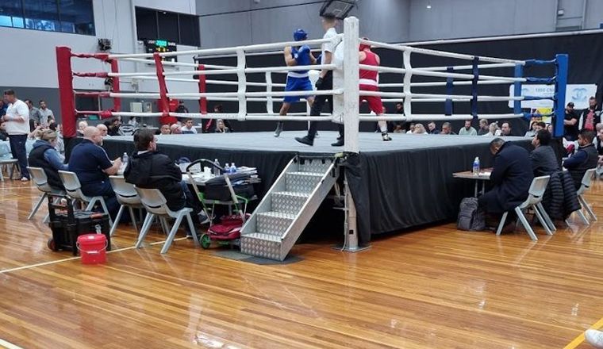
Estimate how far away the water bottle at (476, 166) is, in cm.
603.1
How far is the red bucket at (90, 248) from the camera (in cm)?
457.0
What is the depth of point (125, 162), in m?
6.402
